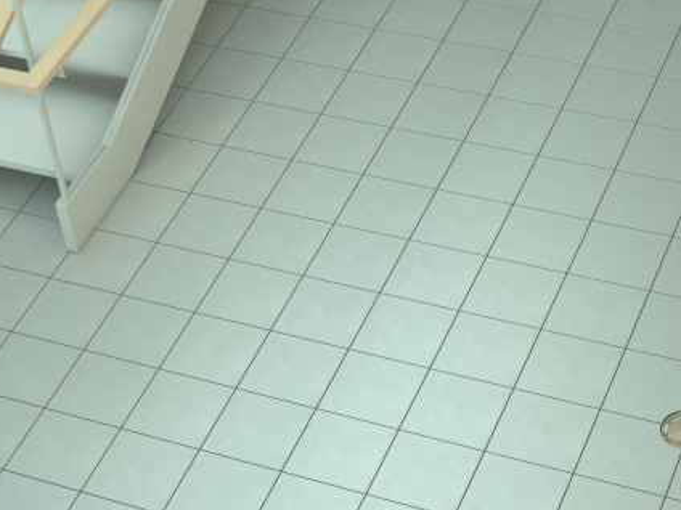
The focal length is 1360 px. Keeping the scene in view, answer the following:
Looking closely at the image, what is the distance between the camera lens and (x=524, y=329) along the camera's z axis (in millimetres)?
5383

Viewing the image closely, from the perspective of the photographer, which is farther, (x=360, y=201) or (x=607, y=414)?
(x=360, y=201)

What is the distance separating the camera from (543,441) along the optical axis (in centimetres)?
494

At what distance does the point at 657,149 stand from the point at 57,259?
98.2 inches

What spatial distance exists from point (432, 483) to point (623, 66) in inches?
98.1

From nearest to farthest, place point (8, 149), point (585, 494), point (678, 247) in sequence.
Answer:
1. point (585, 494)
2. point (678, 247)
3. point (8, 149)

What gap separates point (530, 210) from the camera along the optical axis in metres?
5.90

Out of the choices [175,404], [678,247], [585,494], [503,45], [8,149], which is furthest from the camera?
[503,45]

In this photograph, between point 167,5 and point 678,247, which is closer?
point 678,247

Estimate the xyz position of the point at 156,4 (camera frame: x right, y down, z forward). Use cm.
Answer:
(-76, -96, 624)

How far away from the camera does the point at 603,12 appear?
6914 mm

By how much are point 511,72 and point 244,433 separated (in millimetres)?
2326

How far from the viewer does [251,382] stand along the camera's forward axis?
17.2 feet

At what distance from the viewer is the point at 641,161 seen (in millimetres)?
6097

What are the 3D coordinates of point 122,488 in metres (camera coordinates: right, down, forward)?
(-0.77, 0.79, 4.87)

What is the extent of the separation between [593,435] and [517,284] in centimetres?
82

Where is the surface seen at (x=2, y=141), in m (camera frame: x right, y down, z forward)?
(-1.41, -0.44, 6.16)

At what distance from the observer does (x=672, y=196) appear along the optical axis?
592 centimetres

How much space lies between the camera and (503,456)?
4900 mm

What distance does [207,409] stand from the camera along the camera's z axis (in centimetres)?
515

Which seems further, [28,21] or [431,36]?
[431,36]

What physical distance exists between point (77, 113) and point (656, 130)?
2.37 metres

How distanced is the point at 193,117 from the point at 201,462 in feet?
6.61
